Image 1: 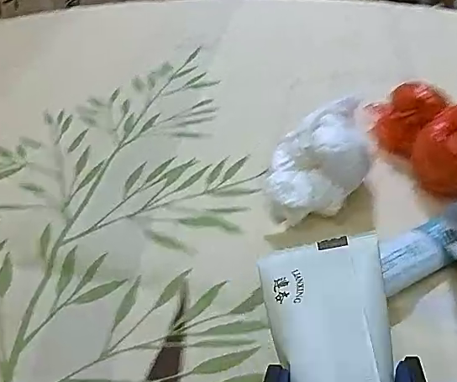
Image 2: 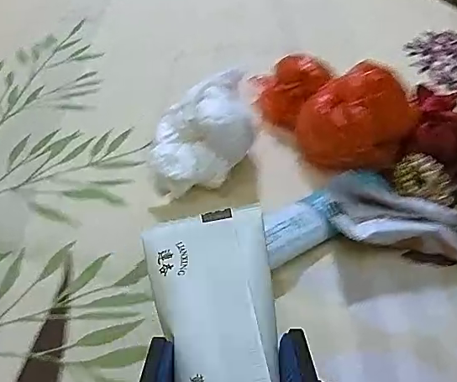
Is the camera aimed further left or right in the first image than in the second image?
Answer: left
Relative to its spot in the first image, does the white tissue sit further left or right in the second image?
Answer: left
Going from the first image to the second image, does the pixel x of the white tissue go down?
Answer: yes
